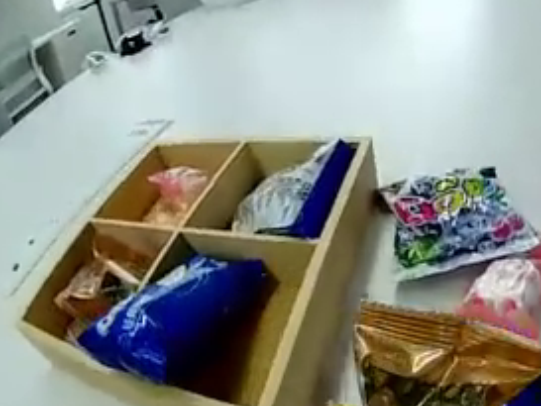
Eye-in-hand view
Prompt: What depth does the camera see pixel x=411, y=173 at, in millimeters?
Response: About 310 millimeters from the camera.

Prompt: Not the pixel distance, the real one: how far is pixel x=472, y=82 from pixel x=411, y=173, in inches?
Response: Straight line: 7.2 inches.

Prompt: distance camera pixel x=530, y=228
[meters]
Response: Approximately 0.201 meters.

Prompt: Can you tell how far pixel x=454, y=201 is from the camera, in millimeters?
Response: Roughly 240 millimeters from the viewpoint.

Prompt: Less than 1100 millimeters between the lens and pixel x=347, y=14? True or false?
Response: True.

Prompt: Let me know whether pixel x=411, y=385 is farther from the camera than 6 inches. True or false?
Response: False.

